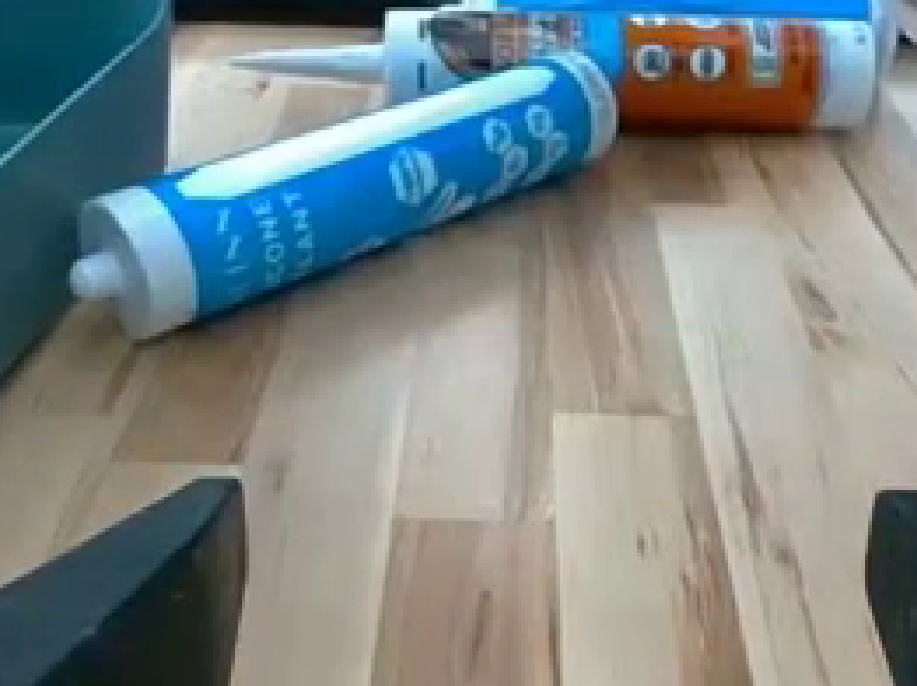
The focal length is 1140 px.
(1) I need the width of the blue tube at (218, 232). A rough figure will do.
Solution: 2 inches wide.
